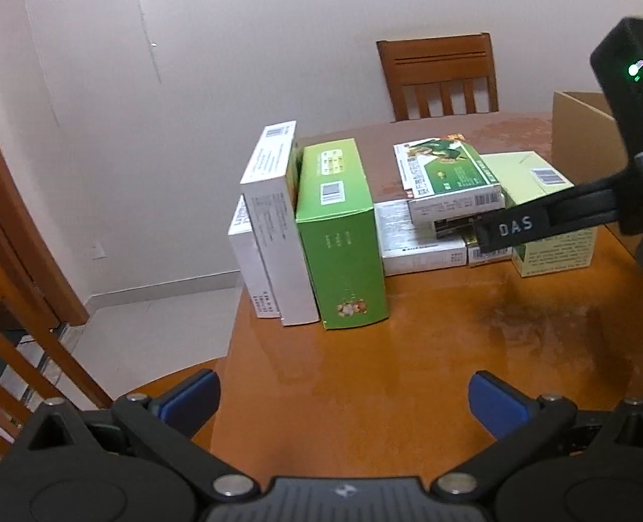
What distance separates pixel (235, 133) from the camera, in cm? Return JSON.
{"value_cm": 123}
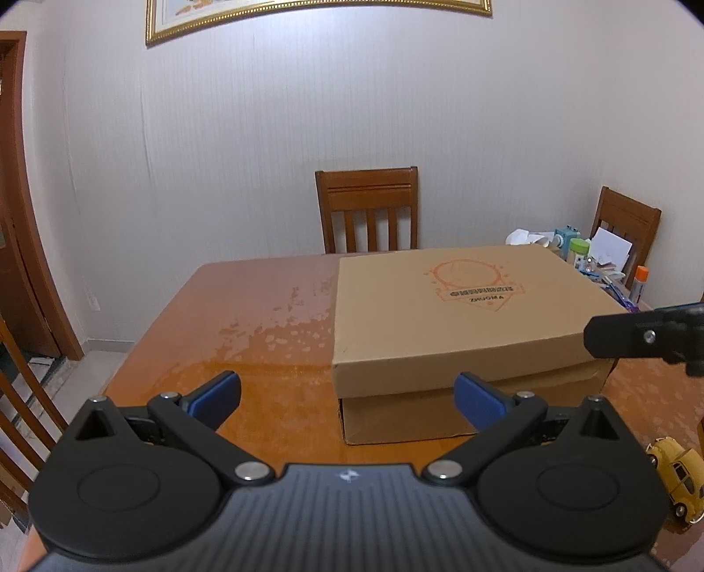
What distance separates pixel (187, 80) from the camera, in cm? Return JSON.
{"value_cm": 99}
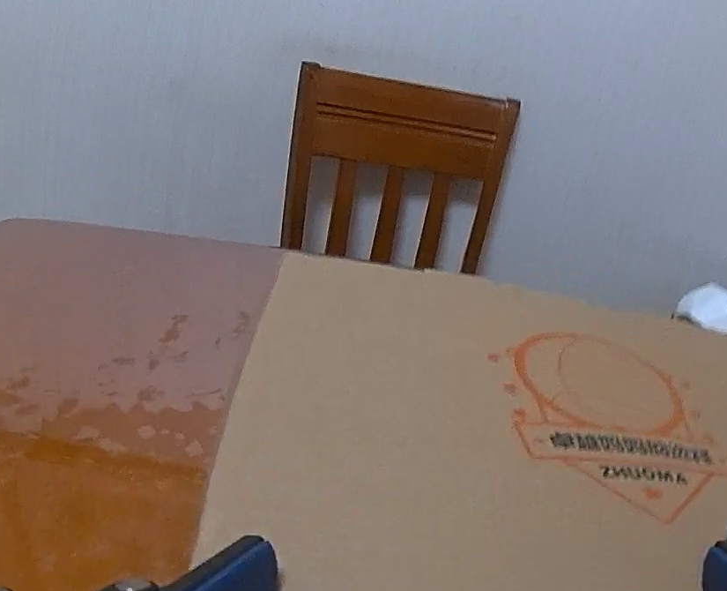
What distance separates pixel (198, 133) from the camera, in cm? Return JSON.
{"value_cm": 117}
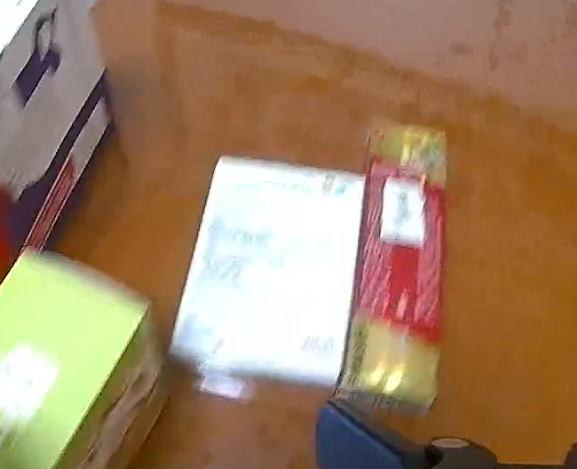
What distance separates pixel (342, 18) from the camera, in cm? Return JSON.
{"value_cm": 39}
